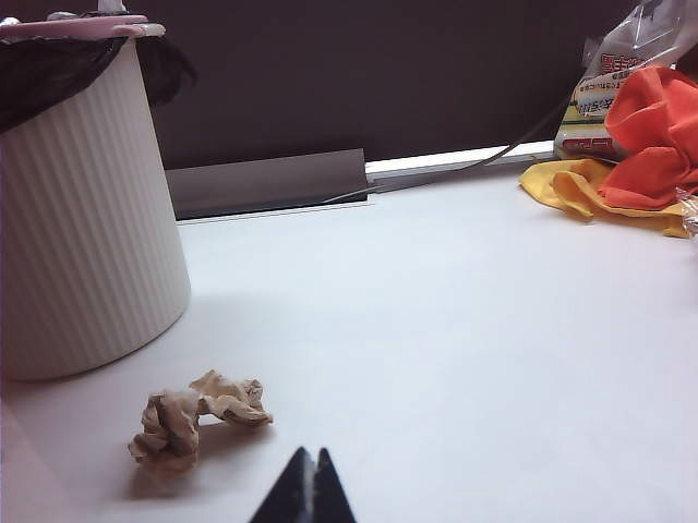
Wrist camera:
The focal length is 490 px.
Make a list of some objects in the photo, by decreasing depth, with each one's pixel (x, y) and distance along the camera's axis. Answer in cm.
1. plastic snack bag: [656, 32], 61.4 cm
2. yellow cloth: [567, 185], 58.5 cm
3. red cloth: [653, 116], 54.9 cm
4. white trash can: [94, 270], 38.6 cm
5. black trash bag: [37, 74], 30.3 cm
6. crumpled brown paper: [167, 446], 29.7 cm

